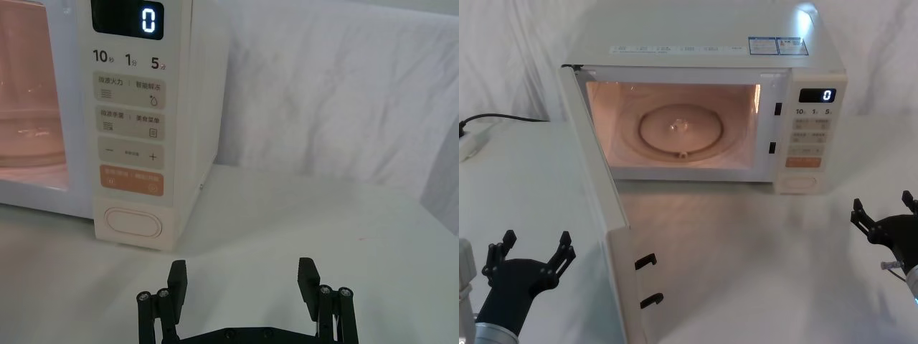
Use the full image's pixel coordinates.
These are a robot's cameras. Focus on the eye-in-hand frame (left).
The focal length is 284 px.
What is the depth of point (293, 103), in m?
0.557
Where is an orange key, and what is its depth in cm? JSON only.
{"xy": [132, 180], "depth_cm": 25.1}
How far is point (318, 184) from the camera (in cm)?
50.2
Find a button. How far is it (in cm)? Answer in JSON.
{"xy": [134, 222], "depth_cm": 27.0}
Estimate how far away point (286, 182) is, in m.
0.492
